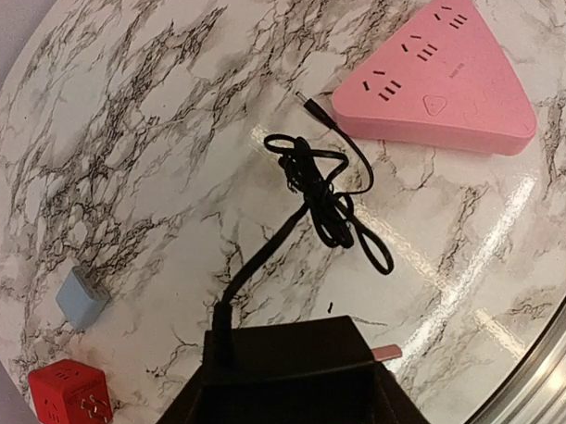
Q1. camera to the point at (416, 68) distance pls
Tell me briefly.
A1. The point at (416, 68) lies at roughly 17.5cm from the camera.

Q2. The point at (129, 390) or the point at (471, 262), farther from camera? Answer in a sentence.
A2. Comparing how far the point at (129, 390) and the point at (471, 262) are from the camera, the farther is the point at (129, 390).

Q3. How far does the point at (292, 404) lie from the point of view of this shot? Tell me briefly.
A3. The point at (292, 404) lies at roughly 7.6cm from the camera.

